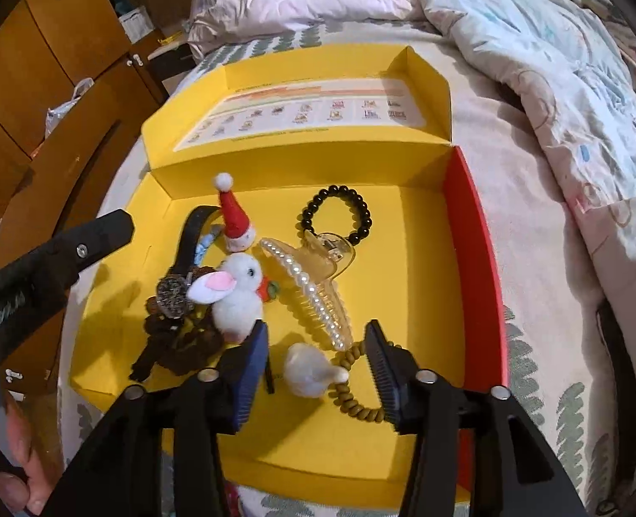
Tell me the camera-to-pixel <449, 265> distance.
~18.9 cm
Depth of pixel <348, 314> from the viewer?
~18.2 cm
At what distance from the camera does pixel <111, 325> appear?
~20.0 cm
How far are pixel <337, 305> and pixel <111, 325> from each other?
~22.8 cm
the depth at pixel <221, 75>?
~35.3 cm
